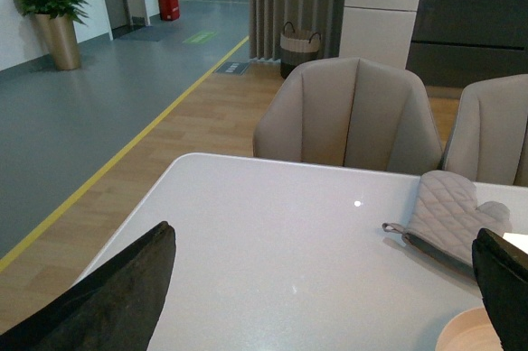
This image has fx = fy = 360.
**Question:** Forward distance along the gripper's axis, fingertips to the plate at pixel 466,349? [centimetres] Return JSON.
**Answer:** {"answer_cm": 17.7}

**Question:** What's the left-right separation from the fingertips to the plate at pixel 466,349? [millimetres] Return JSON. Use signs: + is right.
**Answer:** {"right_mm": 203}

